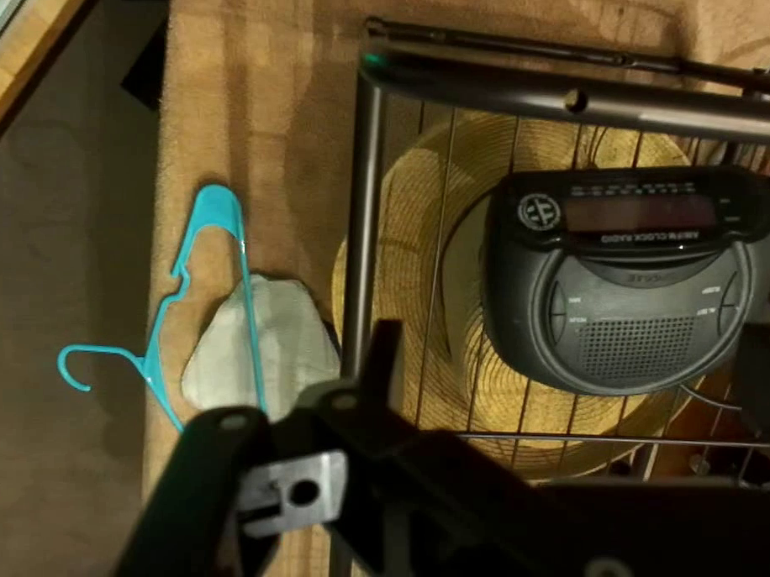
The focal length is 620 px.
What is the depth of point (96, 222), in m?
1.384
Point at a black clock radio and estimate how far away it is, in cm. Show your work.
Position in the image: (631, 250)
Edges: (482, 285), (766, 278)
Size in pixels = √((766 − 482)² + (285 − 278)²) = 284 px
Actual size ≈ 13.1 cm
Depth = focal length × actual size ÷ size in pixels = 620 × 13.1 ÷ 284 = 28.6 cm
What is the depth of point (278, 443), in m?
0.110
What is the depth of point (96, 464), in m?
1.645
